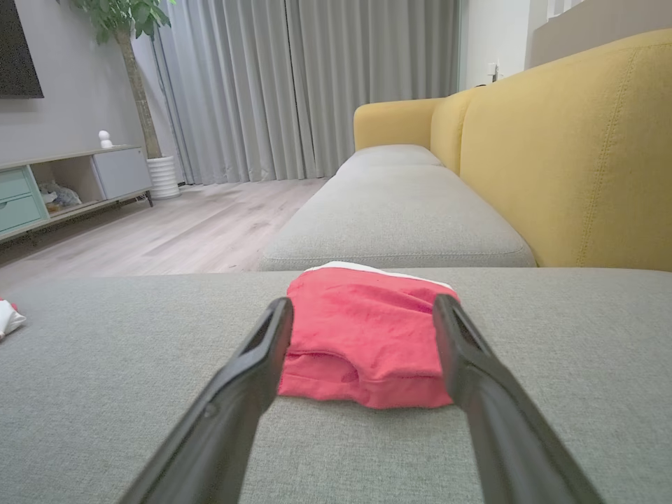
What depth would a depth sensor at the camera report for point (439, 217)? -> 0.74 m
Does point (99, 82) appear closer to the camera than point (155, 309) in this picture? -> nope
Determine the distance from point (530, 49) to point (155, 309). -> 1.86 m
